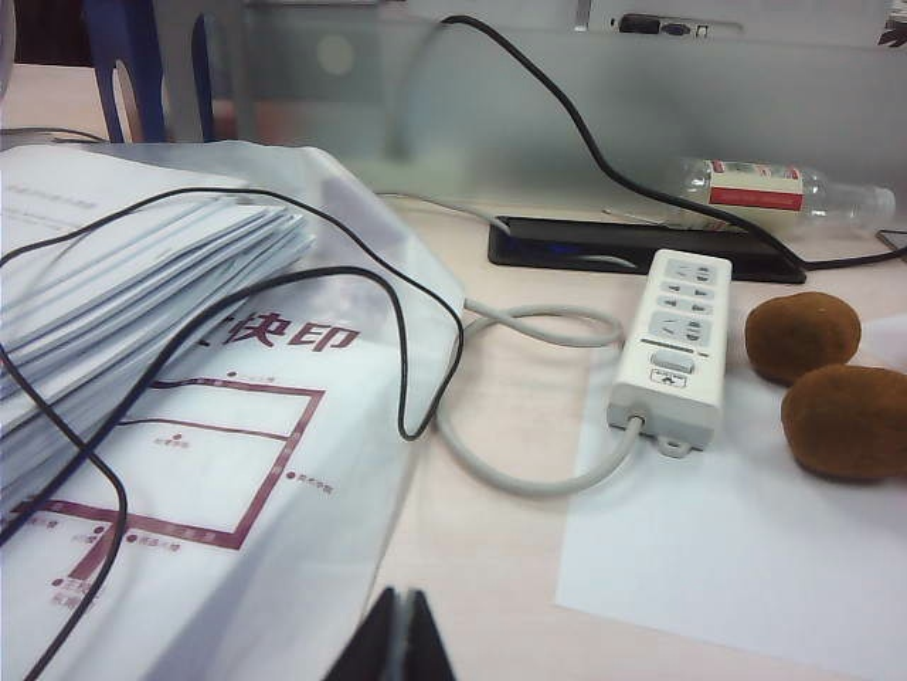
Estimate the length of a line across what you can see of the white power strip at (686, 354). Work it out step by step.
Actual size ~ 5.5 cm
Edge pixels: (626, 339), (725, 364)
Apparent size = sqrt((725 - 626)**2 + (364 - 339)**2) = 102 px
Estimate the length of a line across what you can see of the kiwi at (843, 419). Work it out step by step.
Actual size ~ 5.5 cm
Edge pixels: (843, 366), (843, 477)
Apparent size = 477 - 366 = 111 px
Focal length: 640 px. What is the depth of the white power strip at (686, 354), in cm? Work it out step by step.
Depth = focal length * actual size / apparent size = 640 * 5.5 / 102 = 34.5 cm
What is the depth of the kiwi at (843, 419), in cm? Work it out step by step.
Depth = focal length * actual size / apparent size = 640 * 5.5 / 111 = 31.7 cm
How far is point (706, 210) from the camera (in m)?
0.572
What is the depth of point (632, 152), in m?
0.631
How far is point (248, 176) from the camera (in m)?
0.477
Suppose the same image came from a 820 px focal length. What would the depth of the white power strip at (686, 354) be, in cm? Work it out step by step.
Depth = focal length * actual size / apparent size = 820 * 5.5 / 102 = 44.2 cm
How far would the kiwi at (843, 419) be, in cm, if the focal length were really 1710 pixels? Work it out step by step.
Depth = focal length * actual size / apparent size = 1710 * 5.5 / 111 = 84.7 cm
